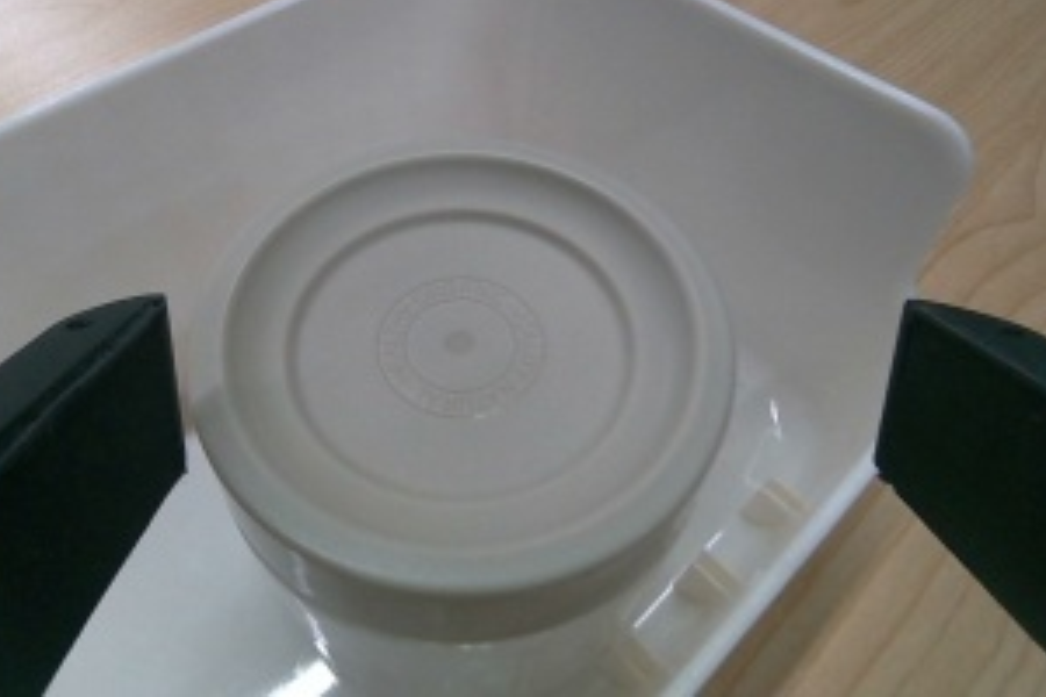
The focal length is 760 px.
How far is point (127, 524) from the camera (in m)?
0.080
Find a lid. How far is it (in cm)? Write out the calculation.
Pixel: (465, 339)
Opposite edges: (196, 372), (730, 372)
Apparent size = 730 − 196 = 534 px
Actual size ≈ 7.4 cm
Distance = focal length × actual size / apparent size = 760 × 7.4 / 534 = 10.5 cm
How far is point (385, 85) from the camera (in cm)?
19.3
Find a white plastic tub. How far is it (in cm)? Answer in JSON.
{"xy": [503, 33], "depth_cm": 19.9}
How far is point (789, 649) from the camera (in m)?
0.166
